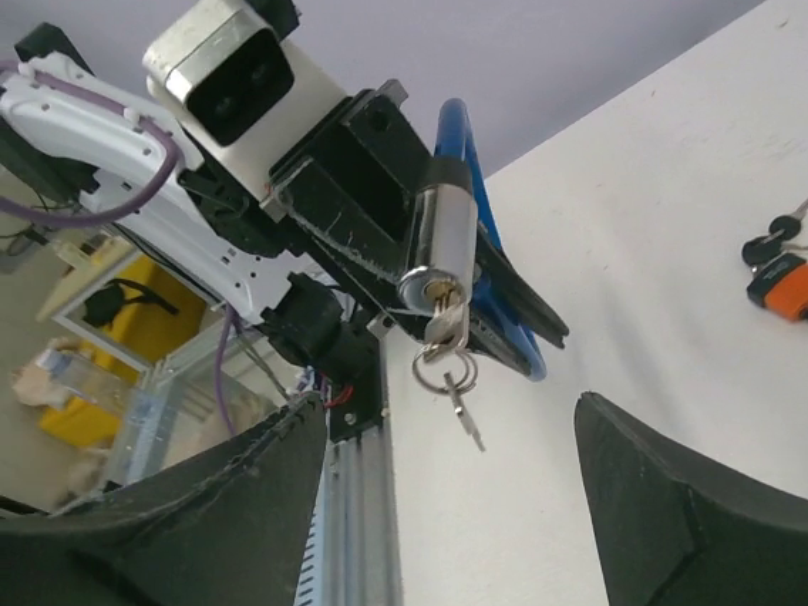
Measured from the fingertips, the cylinder is 61 millimetres away.
In the pointing direction, the distance still to close between the jaws and the key at x=785, y=225 is 284 millimetres.
With respect to the fingers, the key at x=785, y=225 is located on the right.
